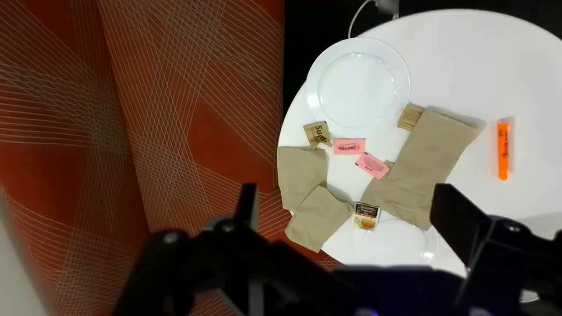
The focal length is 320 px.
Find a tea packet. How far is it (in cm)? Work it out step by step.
Pixel: (366, 216)
Edges: (353, 214), (377, 219)
Apparent span = √((377 − 353)² + (219 − 214)²) = 25 px
Actual span ≈ 5.1 cm
Distance = focal length × actual span / apparent span = 320 × 5.1 / 25 = 65.3 cm
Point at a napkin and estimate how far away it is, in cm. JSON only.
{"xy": [432, 149], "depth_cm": 61.4}
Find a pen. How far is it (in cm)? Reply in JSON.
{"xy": [503, 150], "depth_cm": 58.3}
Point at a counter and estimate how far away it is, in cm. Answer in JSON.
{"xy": [461, 52], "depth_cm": 53.5}
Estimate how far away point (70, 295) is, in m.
0.937
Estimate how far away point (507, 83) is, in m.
0.545
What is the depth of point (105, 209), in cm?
100.7
